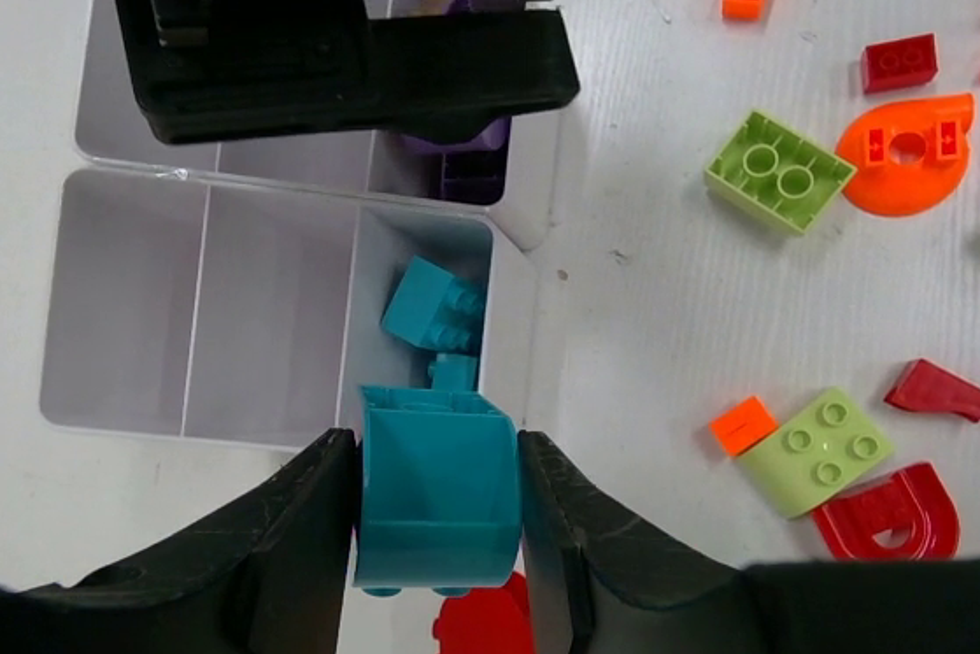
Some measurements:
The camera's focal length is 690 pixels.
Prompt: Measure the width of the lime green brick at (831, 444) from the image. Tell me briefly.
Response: Around 31mm across.

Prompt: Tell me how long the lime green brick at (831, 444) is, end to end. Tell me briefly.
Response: Around 48mm long.

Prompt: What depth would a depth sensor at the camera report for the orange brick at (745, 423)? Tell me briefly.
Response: That's 276mm.

